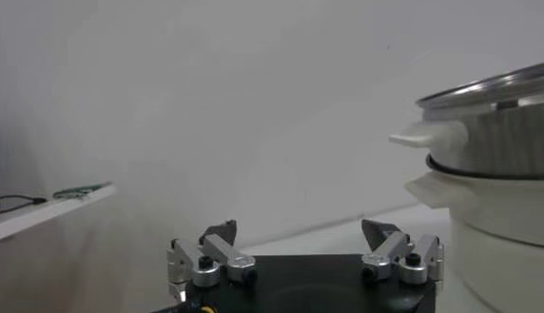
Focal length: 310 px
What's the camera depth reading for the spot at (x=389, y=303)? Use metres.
0.128 meters
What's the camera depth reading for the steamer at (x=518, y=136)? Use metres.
0.226 meters
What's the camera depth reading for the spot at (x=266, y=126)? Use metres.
0.645 meters
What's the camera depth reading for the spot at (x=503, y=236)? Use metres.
0.260 meters
